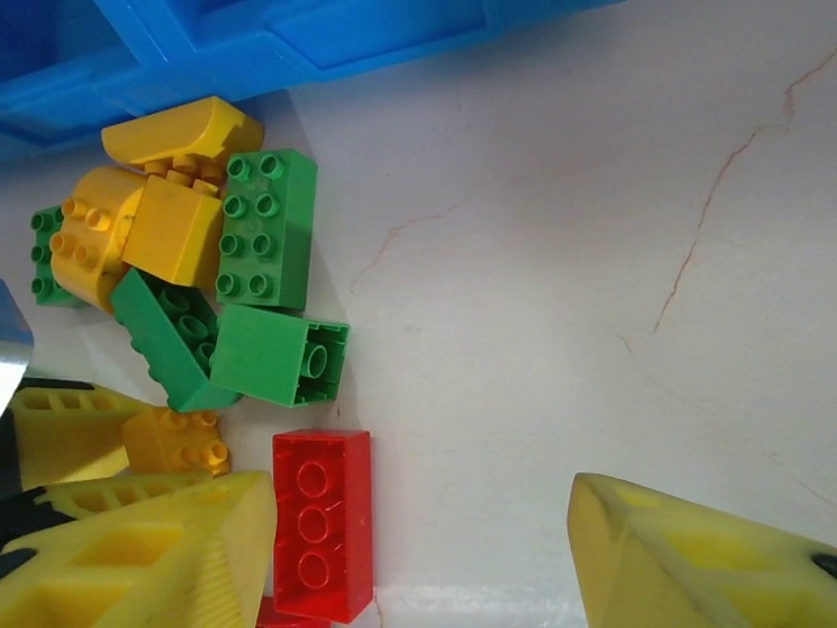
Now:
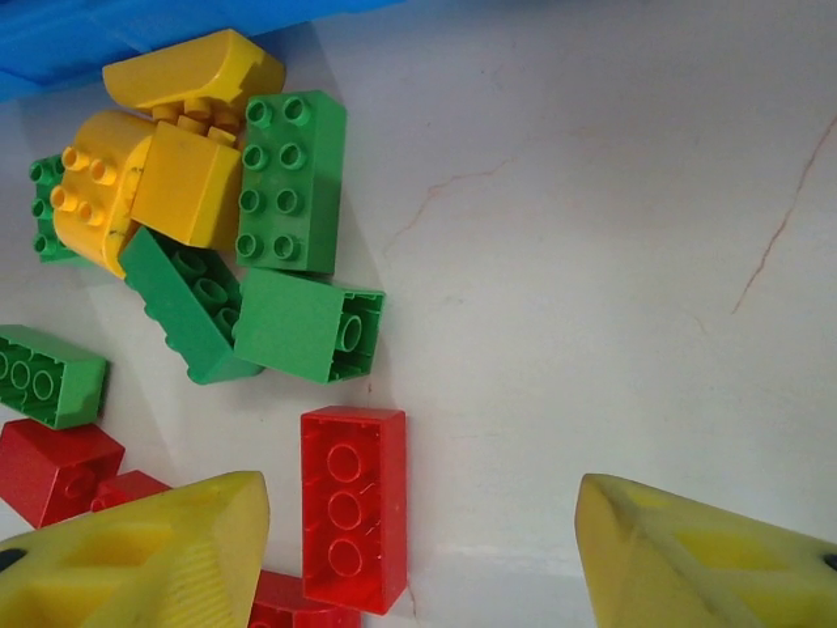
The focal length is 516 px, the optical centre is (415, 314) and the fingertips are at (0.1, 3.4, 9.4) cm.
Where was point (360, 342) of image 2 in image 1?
[326, 370]
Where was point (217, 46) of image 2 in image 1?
[203, 110]
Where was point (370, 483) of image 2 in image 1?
[338, 500]
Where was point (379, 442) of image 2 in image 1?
[345, 459]
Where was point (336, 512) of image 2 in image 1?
[305, 526]
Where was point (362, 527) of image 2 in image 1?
[330, 541]
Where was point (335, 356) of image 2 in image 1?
[301, 381]
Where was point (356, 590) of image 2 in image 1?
[324, 601]
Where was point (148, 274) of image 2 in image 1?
[135, 311]
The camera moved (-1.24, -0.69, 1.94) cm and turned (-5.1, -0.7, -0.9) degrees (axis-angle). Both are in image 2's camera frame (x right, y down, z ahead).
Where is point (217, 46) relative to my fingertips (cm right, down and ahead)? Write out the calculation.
In image 1: (203, 110)
Lens distortion: small, but the point shifts too little to triangulate reliably
Estimated depth ≈ 17.9 cm
Right of the camera ≈ -7.0 cm
Down from the camera ≈ -9.4 cm
From the fingertips = (right, down, depth) - fingertips = (-7.0, -9.4, 17.9) - (0.1, 3.4, 9.4) = (-7.1, -12.8, 8.5) cm
If I closed now, would that point be between the fingertips? no
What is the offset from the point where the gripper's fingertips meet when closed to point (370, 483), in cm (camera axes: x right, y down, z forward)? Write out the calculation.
In image 1: (338, 500)
Lens distortion: small
Without the rotation = (338, 500) rotated by (5.1, 0.7, 0.9) degrees = (344, 448)
Shift in y = 448 - 483 = -35 px
Pixels from centre = 448 - 314 = 134 px
Depth = (focal length × move down - pixels from centre × move ahead) / shift = (516 × (-0.69) - 134 × 1.94) / (-35) = (-356.04 - 259.96) / (-35) = -616 / (-35) = 17.6 cm
Right of the camera = (x - centre x) × depth / focal length = (370 - 415) × 17.6 / 516 = -1.5 cm
Down from the camera = (y - centre y) × depth / focal length = (483 - 314) × 17.6 / 516 = 5.8 cm
From the fingertips = (right, down, depth) - fingertips = (-1.5, 5.8, 17.6) - (0.1, 3.4, 9.4) = (-1.6, 2.4, 8.2) cm
If I closed now, would that point be between the fingertips? no
